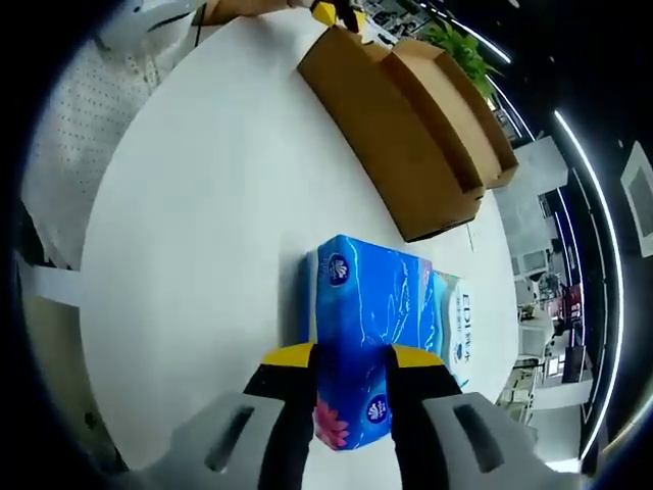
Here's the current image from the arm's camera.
**Question:** Which is farther out, pixel (505, 286) or pixel (272, 333)? Answer in a sentence.
**Answer:** That would be pixel (505, 286).

**Question:** How far is pixel (483, 332) from me, looking through this camera? Measure in cm. Tell me briefly.
**Answer:** 37.5 cm, roughly.

**Question:** Say the depth of pixel (327, 277). Measure in cm. Tell me briefly.
**Answer:** 12.5 cm, roughly.

**Question:** For this image, determine the depth of pixel (494, 257). Measure in cm. Tell me briefly.
**Answer:** Maybe 55.0 cm.

**Question:** Need depth of pixel (384, 306) from the camera. Measure in cm. Answer in a sentence.
**Answer:** I'd estimate 12.2 cm.

**Question:** how far away is pixel (372, 69) from the camera in this shot
Measure in cm. Answer in a sentence.
**Answer:** It's about 16.9 cm away.

